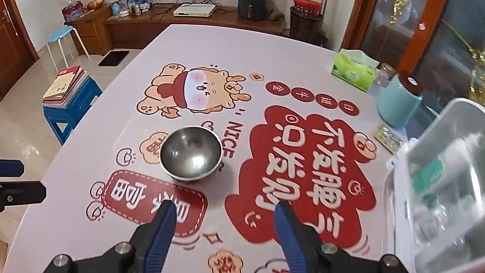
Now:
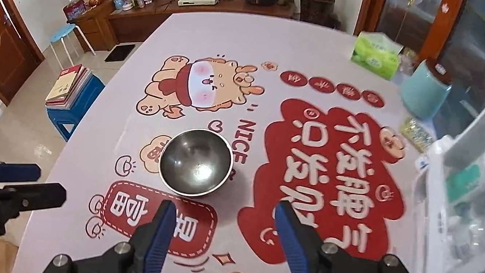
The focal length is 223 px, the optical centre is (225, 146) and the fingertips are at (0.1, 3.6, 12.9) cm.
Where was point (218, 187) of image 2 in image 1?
[209, 175]
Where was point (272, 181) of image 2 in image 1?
[255, 173]
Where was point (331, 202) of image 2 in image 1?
[307, 193]
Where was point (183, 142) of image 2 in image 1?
[181, 136]
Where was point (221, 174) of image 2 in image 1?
[213, 165]
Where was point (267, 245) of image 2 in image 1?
[251, 227]
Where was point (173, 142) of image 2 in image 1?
[172, 135]
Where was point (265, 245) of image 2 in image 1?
[249, 227]
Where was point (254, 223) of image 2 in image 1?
[239, 208]
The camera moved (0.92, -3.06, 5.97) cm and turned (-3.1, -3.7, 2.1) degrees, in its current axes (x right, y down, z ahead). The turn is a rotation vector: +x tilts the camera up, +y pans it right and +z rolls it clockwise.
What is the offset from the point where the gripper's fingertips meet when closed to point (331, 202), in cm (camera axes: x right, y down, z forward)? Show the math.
Match in image 1: (307, 193)
Lens distortion: too large to triangulate
Estimated depth ≈ 32.5 cm
Right of the camera ≈ 17.2 cm
Down from the camera ≈ 9.1 cm
From the fingertips = (right, down, depth) − fingertips = (17.2, 9.1, 32.5) − (0.1, 3.6, 12.9) = (17.1, 5.5, 19.6) cm
Between the fingers? no
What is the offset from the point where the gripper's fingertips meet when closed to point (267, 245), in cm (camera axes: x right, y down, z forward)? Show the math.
Match in image 1: (251, 227)
Lens distortion: too large to triangulate
Estimated depth ≈ 30.1 cm
Right of the camera ≈ 6.2 cm
Down from the camera ≈ 14.6 cm
From the fingertips = (right, down, depth) − fingertips = (6.2, 14.6, 30.1) − (0.1, 3.6, 12.9) = (6.1, 11.0, 17.2) cm
Between the fingers? no
